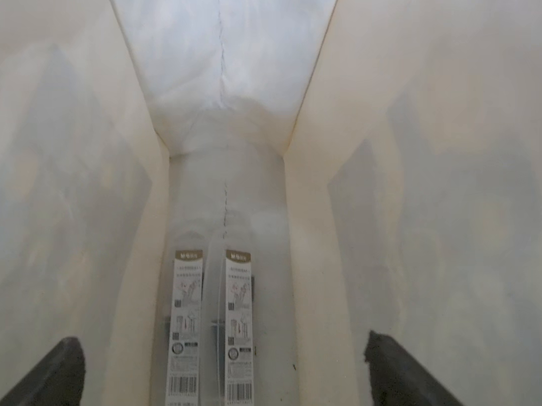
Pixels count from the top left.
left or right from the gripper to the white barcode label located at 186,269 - left
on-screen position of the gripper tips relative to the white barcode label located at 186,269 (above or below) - below
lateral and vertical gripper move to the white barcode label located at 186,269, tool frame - left by 0.032 m and down by 0.113 m
